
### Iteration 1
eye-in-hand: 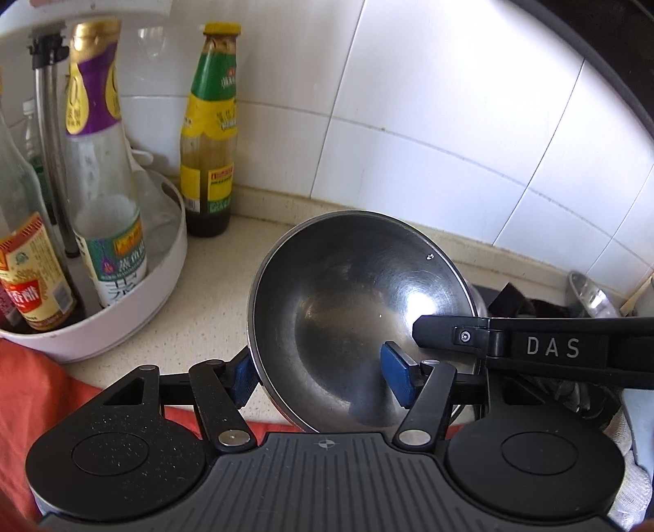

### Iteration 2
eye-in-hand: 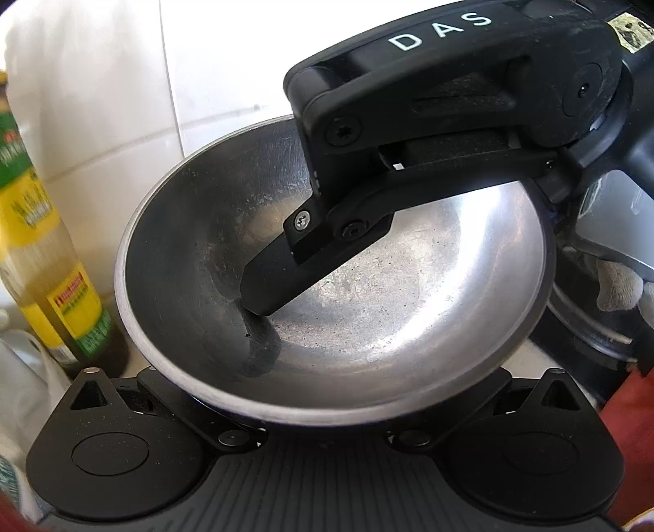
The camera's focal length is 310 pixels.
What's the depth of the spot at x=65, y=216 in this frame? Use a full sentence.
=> The distance between the camera and the spot at x=65, y=216 comes out to 0.183m.
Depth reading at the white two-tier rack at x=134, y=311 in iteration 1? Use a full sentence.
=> The z-distance from the camera to the white two-tier rack at x=134, y=311 in iteration 1 is 0.235m.
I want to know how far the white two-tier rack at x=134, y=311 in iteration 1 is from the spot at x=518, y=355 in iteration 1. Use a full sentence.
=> The distance of the white two-tier rack at x=134, y=311 in iteration 1 from the spot at x=518, y=355 in iteration 1 is about 0.279m.
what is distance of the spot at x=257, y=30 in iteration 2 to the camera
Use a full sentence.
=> Along the camera's viewing axis, the spot at x=257, y=30 in iteration 2 is 0.181m out.
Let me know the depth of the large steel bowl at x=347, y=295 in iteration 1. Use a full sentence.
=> The estimated depth of the large steel bowl at x=347, y=295 in iteration 1 from the camera is 0.161m.
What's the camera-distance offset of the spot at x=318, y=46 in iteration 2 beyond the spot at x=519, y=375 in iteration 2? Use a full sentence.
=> The spot at x=318, y=46 in iteration 2 sits deeper in the scene than the spot at x=519, y=375 in iteration 2, by 0.030m.
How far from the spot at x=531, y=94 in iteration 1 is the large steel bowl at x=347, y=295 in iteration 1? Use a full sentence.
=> The Euclidean distance from the large steel bowl at x=347, y=295 in iteration 1 to the spot at x=531, y=94 in iteration 1 measures 0.406m.
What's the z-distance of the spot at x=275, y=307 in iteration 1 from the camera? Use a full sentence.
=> From where the picture was taken, the spot at x=275, y=307 in iteration 1 is about 0.134m away.
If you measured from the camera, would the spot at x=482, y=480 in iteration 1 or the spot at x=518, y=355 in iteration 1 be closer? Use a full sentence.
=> Of the spot at x=482, y=480 in iteration 1 and the spot at x=518, y=355 in iteration 1, the shallower in depth is the spot at x=482, y=480 in iteration 1.
